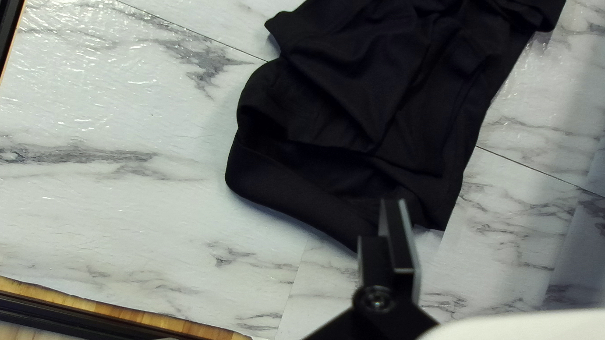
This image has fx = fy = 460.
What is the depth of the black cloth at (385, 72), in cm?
48.0
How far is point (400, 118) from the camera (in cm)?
47.0
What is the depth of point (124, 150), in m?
0.430
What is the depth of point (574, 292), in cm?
58.3
